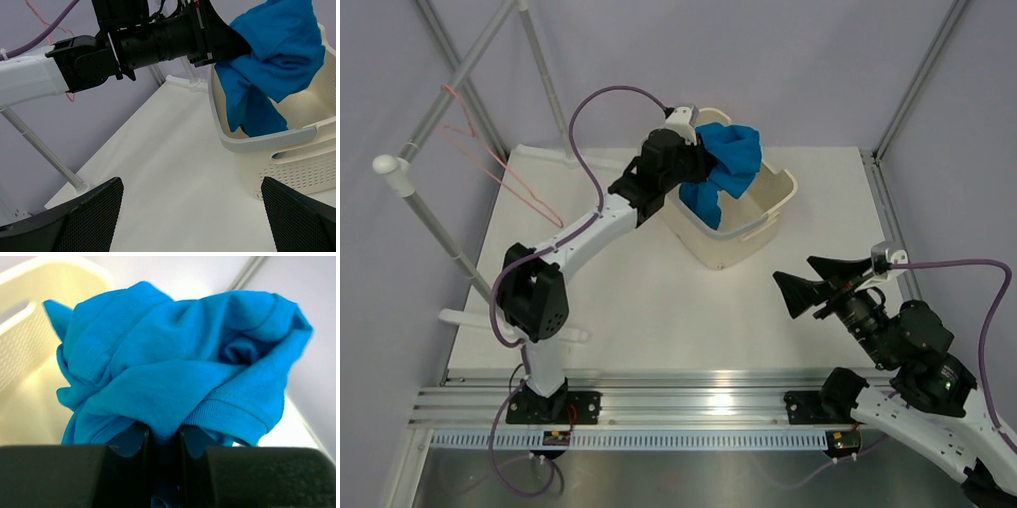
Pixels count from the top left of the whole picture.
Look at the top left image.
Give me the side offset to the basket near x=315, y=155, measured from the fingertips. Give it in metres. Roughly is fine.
right: 0.19m
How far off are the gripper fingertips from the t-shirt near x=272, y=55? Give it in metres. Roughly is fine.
around 0.27m
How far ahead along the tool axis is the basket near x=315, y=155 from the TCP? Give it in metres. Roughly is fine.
around 0.16m
